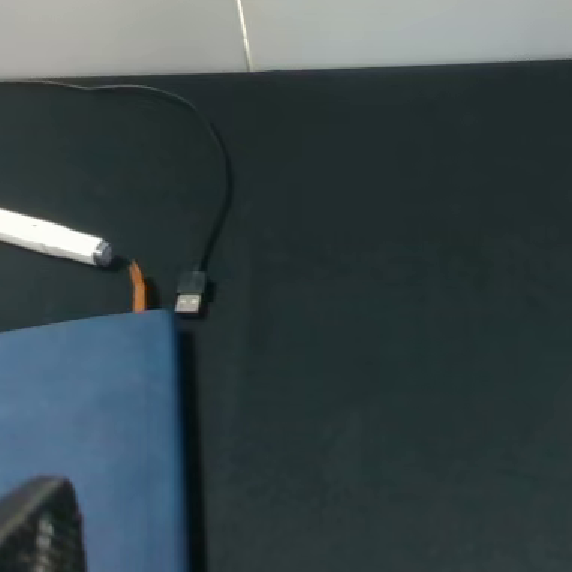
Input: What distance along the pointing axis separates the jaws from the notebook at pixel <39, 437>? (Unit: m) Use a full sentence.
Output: For the fingertips to be even with the notebook at pixel <39, 437>, the arm must advance 0.241 m.
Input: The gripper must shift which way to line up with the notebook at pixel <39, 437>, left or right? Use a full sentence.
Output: To grasp the notebook at pixel <39, 437>, the jaws have to slide left.
